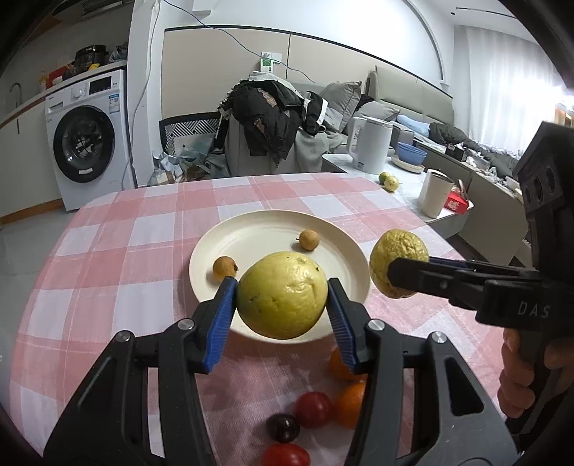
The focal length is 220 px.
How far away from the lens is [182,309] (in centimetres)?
19.7

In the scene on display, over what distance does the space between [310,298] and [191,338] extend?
56 millimetres

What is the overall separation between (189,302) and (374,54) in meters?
2.618

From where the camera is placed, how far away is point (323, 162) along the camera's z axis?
0.955 m

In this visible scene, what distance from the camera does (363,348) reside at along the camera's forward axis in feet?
0.228

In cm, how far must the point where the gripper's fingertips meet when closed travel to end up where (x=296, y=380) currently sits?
9.8

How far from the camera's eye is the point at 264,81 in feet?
3.270

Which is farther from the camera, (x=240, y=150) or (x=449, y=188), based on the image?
(x=240, y=150)

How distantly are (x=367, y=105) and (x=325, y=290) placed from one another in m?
1.797

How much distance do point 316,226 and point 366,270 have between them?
0.324ft

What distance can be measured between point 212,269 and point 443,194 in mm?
661

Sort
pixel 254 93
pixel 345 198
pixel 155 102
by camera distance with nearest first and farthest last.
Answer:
pixel 345 198 → pixel 254 93 → pixel 155 102

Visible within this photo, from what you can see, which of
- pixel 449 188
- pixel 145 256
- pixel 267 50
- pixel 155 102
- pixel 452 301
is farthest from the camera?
pixel 267 50

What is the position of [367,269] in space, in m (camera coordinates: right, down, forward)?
(0.097, 0.049, 0.230)

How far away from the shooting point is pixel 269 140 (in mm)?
1028

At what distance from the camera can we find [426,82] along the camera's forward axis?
2.025m

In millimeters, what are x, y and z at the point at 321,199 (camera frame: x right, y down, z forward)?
(79, -48, 413)

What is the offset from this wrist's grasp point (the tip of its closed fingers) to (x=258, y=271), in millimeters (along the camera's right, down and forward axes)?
(-10, -12, -25)

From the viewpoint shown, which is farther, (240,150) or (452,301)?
(240,150)

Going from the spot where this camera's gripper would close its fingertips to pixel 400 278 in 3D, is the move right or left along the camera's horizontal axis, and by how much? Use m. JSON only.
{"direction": "right", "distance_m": 0.074}

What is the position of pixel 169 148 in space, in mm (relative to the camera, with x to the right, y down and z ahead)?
(-893, -615, 1552)

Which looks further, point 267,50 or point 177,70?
point 267,50

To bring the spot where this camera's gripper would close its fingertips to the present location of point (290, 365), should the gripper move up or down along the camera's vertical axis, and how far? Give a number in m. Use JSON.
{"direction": "down", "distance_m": 0.086}

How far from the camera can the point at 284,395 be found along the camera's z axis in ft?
0.453

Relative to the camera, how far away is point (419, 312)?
20.8cm

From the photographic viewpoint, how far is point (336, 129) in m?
1.295

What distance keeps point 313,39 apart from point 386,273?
2.128m
